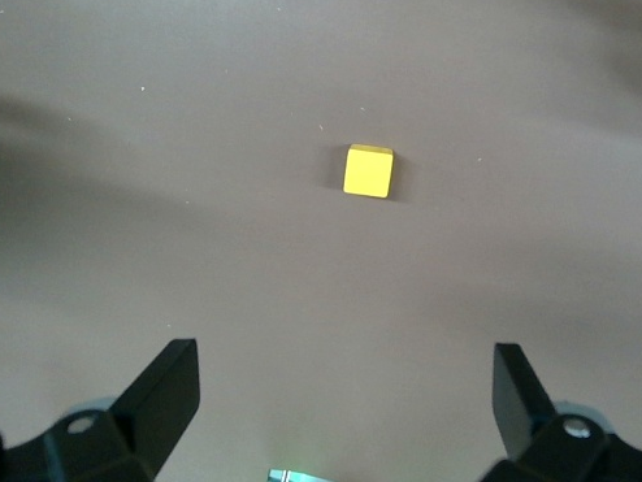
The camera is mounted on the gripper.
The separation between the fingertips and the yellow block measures 40 cm.
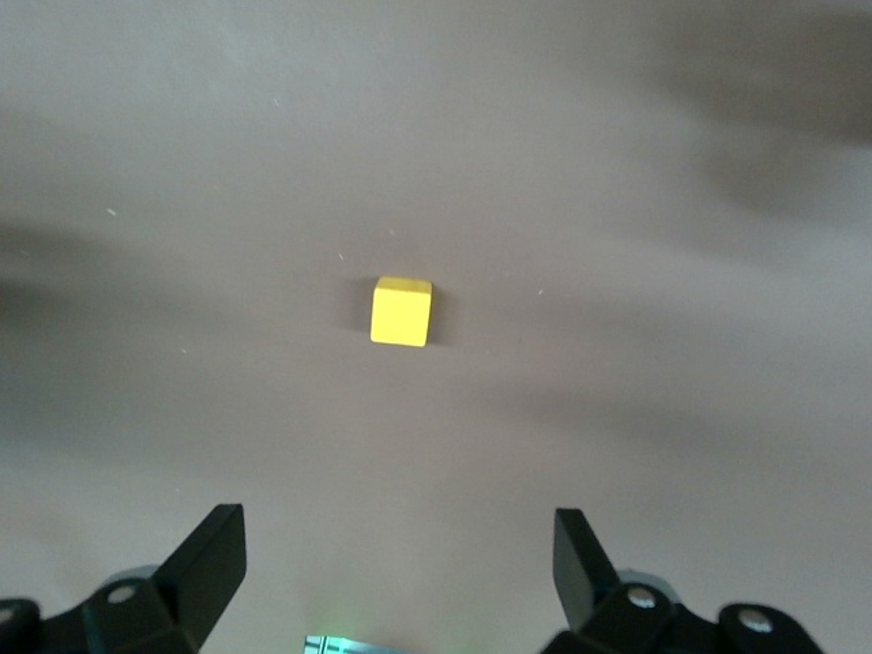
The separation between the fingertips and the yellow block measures 31 cm.
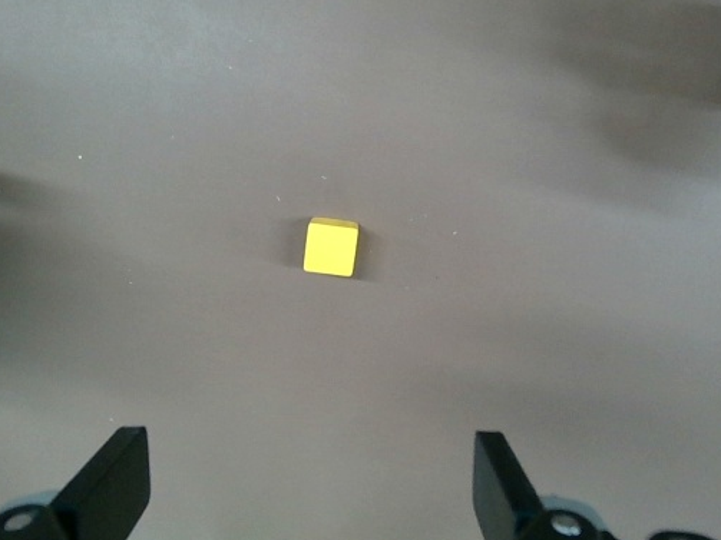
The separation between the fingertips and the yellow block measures 39 cm.
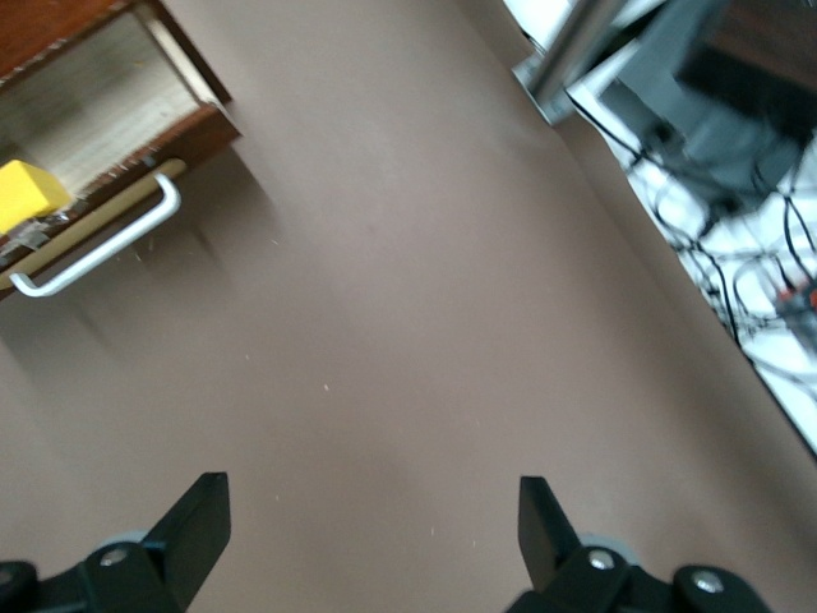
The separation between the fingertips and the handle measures 40 cm.
